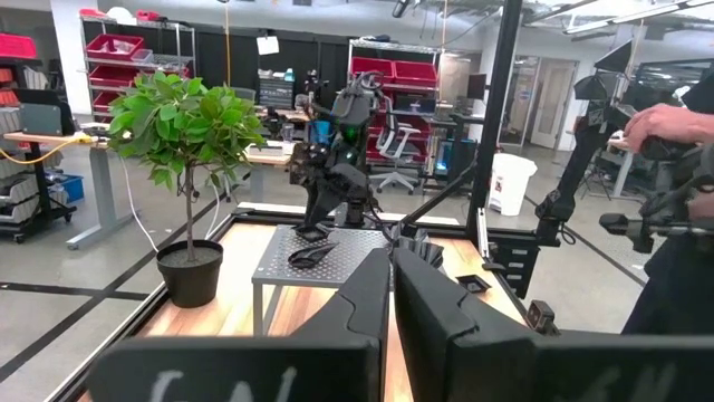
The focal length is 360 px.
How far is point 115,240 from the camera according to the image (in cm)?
270.6

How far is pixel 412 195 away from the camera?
4071mm

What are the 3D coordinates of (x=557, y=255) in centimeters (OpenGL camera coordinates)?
(177.5, -45.1, -323.2)

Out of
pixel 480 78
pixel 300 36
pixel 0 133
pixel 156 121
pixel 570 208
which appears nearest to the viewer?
pixel 156 121

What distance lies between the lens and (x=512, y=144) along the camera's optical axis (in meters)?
5.149

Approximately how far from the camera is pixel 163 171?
0.573 metres

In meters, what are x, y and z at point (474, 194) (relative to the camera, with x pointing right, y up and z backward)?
(0.345, 0.031, -1.088)

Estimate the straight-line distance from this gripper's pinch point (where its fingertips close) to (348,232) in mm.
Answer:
654

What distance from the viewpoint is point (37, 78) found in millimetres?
2433

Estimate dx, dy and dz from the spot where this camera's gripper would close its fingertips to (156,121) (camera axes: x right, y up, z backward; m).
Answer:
(-0.298, 0.138, -0.398)

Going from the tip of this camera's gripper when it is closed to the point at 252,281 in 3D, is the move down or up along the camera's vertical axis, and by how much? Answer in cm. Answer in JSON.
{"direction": "down", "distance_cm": 10.0}

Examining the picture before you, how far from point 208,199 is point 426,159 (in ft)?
8.195

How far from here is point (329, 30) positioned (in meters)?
4.637

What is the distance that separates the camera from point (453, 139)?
13.311ft

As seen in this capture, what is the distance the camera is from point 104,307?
1.988 m

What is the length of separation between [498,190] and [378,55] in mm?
2300

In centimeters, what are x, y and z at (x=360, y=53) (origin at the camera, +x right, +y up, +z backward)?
(1.0, 194.7, -462.0)

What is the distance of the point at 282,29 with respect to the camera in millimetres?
4615

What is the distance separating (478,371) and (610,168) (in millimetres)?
6490

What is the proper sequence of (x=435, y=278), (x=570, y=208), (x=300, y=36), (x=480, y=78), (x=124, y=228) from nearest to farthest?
(x=435, y=278) → (x=570, y=208) → (x=124, y=228) → (x=480, y=78) → (x=300, y=36)

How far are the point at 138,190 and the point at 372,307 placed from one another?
4246mm

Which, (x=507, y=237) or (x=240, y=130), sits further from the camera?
(x=507, y=237)

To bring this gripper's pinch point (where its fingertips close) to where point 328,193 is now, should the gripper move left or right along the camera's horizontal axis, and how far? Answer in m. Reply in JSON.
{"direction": "left", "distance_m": 0.065}

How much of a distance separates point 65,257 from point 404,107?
371.7cm

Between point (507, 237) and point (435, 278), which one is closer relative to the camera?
point (435, 278)

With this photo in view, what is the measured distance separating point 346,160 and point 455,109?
166.11 inches

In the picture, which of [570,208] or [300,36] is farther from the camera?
[300,36]
